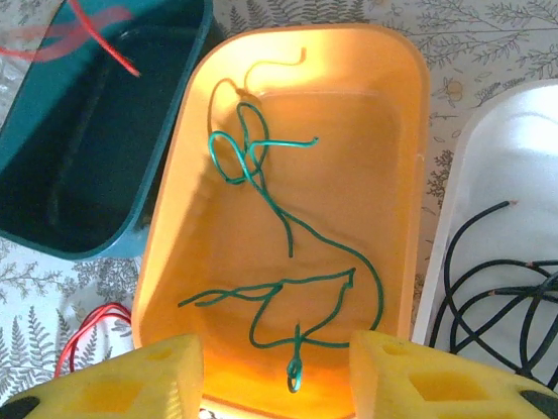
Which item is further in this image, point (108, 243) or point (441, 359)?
point (108, 243)

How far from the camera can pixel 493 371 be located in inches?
2.79

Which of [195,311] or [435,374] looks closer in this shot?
[435,374]

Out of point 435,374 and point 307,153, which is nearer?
point 435,374

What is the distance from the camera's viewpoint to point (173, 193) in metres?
0.27

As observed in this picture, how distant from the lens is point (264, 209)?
306mm

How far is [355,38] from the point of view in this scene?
256 millimetres

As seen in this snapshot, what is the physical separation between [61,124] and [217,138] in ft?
0.57

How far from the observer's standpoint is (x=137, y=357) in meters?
0.08

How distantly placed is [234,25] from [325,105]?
5.19 inches

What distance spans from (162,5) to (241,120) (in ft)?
0.49

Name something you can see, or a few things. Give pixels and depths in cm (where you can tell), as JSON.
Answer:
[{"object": "orange bin", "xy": [162, 252], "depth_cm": 26.1}, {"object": "white bin", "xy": [470, 162]}]

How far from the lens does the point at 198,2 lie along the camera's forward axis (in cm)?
33.0

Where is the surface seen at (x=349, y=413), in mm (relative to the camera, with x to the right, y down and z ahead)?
(35, 101, 197)

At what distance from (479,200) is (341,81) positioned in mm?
130

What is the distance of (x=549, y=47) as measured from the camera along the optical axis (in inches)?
10.94

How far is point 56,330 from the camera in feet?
1.10

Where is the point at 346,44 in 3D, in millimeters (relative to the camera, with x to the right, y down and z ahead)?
(45, -110, 262)
